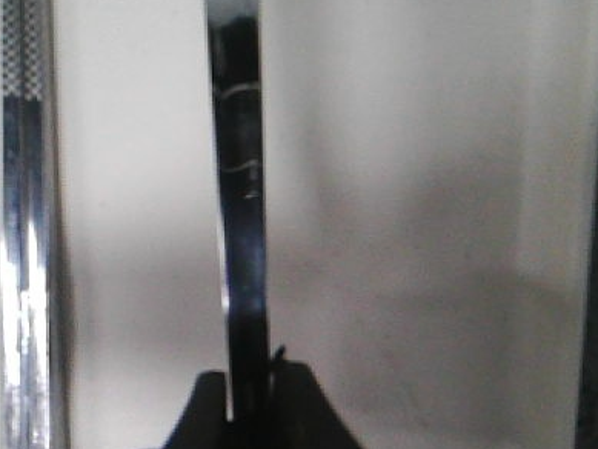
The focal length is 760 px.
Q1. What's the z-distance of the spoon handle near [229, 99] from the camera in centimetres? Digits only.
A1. 9.0

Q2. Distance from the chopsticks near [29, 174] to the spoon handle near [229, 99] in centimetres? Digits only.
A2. 6.4

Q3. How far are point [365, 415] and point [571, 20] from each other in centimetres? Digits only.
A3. 7.9

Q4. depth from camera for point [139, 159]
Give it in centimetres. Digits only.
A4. 14.0

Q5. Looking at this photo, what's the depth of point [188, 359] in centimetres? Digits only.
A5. 14.5

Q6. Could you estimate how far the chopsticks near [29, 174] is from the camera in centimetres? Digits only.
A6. 13.9

